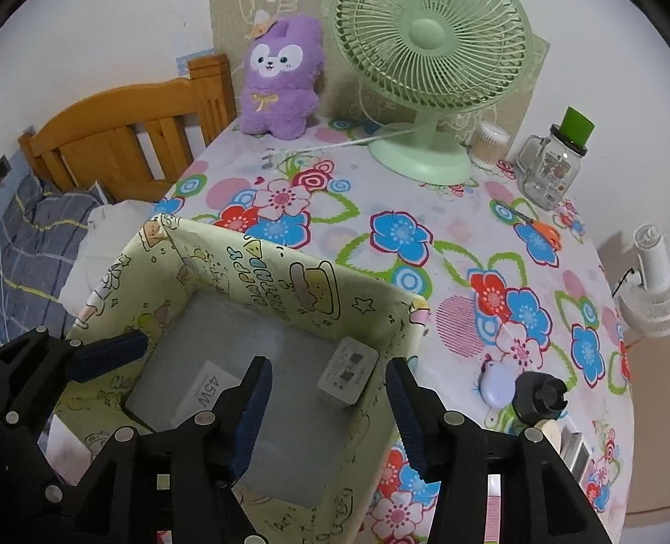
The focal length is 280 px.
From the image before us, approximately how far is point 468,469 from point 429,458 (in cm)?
1.2

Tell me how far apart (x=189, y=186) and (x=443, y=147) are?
39.0cm

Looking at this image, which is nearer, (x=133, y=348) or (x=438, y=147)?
(x=133, y=348)

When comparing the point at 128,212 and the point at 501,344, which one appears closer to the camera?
the point at 501,344

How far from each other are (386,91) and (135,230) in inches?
16.78

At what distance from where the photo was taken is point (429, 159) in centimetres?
37.4

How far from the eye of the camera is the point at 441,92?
0.241 m

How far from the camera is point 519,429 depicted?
0.606 feet

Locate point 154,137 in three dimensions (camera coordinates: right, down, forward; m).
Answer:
(-0.419, -0.328, 0.506)

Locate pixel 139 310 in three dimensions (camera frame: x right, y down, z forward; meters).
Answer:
(-0.145, 0.026, 0.171)

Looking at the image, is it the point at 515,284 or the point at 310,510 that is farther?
the point at 515,284

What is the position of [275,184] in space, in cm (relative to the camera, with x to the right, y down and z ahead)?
(-7.5, -11.3, 34.6)

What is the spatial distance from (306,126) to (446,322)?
40.0cm

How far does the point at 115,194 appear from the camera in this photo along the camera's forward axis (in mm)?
663

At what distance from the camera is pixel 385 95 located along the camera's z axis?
0.291 metres

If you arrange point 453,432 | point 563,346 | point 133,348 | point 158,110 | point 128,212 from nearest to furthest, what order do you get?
point 453,432 < point 133,348 < point 563,346 < point 128,212 < point 158,110

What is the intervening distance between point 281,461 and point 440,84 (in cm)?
37.2

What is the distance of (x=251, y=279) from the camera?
0.594 feet

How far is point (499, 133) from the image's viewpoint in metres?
0.370

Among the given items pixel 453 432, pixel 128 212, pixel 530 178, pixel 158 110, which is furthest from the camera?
pixel 158 110

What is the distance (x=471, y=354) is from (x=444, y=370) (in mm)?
34

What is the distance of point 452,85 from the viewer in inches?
9.05

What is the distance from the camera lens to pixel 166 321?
20.3 centimetres
